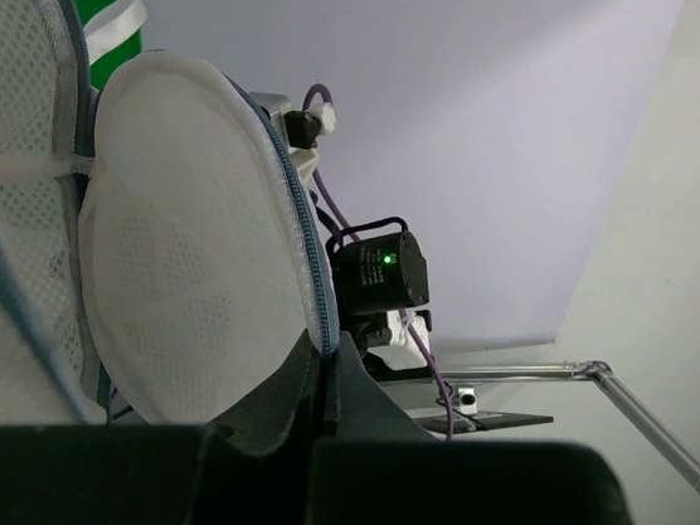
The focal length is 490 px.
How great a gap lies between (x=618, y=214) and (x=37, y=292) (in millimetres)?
1077

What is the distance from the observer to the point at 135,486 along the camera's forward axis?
0.031 m

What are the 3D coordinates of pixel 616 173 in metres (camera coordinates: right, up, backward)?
(0.515, 0.172, -0.952)

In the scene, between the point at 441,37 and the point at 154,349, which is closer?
the point at 154,349

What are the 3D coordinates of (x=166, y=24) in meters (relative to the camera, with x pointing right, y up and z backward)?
(-0.255, 0.330, -0.690)

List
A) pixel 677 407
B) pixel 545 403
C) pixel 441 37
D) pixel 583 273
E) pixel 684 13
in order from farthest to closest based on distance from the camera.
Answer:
pixel 677 407 → pixel 545 403 → pixel 583 273 → pixel 684 13 → pixel 441 37

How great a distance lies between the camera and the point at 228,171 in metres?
0.171

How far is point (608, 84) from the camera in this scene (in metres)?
0.859

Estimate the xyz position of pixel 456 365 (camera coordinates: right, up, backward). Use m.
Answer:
(0.232, -0.226, -1.067)

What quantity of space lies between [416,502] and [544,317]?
1.160m

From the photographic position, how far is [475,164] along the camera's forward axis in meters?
0.886

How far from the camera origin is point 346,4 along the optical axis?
0.712m

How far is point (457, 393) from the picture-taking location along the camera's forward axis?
3.297 feet

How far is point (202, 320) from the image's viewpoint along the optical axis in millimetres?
196

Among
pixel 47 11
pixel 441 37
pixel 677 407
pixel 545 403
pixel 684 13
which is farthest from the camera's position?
pixel 677 407

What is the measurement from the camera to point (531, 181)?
92.7 cm

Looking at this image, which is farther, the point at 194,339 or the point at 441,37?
the point at 441,37

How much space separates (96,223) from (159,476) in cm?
20.0

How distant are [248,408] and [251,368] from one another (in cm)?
10.7

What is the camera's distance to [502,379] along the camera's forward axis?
103.8cm

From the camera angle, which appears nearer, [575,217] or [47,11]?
[47,11]

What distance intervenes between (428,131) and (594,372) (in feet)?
2.084

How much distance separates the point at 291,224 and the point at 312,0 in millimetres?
660
